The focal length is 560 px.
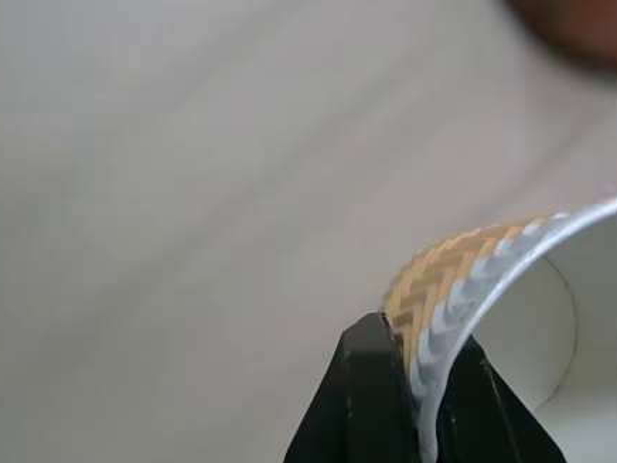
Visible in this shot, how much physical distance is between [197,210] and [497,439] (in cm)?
14.8

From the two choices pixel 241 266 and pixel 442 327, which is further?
pixel 241 266

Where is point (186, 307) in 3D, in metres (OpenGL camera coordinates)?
(-0.042, -0.026, -0.193)

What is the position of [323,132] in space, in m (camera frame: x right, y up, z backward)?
(0.005, 0.034, -0.195)

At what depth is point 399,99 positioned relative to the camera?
196 millimetres

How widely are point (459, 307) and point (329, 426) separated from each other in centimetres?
2.2

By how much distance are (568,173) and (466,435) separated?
16.3 cm

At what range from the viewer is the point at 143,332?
0.629 feet

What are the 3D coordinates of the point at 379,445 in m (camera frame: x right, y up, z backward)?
(0.008, -0.023, -0.059)

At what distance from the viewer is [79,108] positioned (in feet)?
0.621

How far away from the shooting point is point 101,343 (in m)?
0.191

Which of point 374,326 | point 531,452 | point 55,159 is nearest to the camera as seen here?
point 531,452

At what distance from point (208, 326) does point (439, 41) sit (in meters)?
0.127

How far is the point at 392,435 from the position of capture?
59mm

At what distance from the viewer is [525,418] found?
0.062m

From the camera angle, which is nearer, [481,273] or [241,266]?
[481,273]

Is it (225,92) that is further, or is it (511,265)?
(225,92)

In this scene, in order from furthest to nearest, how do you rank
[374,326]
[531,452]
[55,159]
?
[55,159] > [374,326] > [531,452]

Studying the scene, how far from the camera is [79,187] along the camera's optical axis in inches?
7.47

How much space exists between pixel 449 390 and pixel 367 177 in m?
0.136

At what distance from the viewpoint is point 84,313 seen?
0.625 ft

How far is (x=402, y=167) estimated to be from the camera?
0.196 metres
